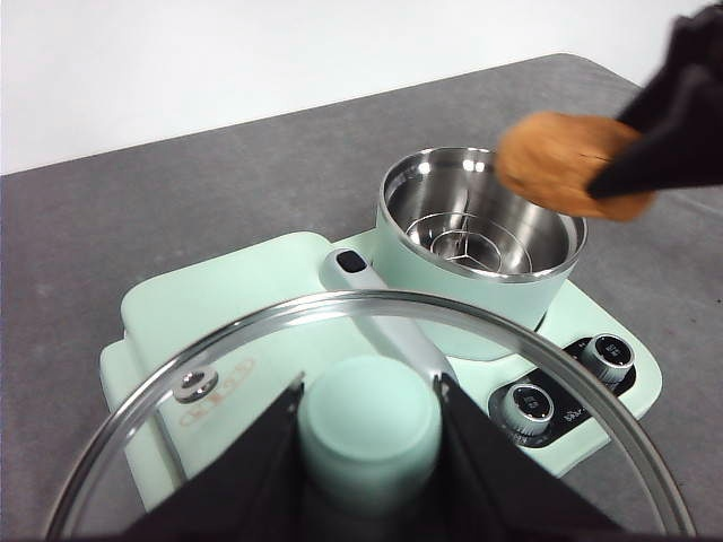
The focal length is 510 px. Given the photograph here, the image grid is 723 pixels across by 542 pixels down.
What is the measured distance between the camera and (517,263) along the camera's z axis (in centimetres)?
43.9

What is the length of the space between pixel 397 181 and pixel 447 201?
0.206ft

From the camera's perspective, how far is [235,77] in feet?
2.156

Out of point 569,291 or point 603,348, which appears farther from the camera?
point 569,291

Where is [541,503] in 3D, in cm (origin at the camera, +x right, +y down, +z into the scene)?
(2.4, 3.2, 7.2)

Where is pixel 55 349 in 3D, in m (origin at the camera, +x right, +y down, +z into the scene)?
(-0.258, 0.064, 0.424)

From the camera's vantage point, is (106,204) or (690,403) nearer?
(690,403)

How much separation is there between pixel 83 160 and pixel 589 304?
22.60 inches

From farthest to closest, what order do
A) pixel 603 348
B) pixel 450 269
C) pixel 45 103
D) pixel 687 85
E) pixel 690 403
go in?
1. pixel 45 103
2. pixel 690 403
3. pixel 603 348
4. pixel 450 269
5. pixel 687 85

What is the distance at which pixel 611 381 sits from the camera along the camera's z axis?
38.3 cm

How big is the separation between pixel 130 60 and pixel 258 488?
0.616m

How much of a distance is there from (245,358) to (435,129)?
20.29 inches

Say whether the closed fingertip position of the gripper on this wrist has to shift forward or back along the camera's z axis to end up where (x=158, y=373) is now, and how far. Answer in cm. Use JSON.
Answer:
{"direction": "forward", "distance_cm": 3.3}

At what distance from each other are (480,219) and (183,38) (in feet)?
1.333

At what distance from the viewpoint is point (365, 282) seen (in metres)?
0.343

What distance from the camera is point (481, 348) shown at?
0.387m

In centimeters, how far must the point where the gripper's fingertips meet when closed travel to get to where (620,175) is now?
16.1

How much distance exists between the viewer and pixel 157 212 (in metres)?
0.555

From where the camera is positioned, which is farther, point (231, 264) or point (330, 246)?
point (330, 246)

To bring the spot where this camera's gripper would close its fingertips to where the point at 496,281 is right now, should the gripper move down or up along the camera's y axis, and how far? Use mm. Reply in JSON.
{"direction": "up", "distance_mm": 23}

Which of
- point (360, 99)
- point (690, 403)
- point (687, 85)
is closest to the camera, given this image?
point (687, 85)

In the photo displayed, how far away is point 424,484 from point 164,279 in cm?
32.0

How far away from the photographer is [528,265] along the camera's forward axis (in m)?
0.430

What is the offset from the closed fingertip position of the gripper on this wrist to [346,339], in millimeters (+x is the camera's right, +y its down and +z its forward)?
(-17, 17, 230)

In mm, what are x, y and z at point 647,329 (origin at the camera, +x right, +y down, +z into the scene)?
(275, 57, 511)

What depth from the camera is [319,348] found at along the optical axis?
34.6 cm

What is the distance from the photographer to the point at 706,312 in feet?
1.759
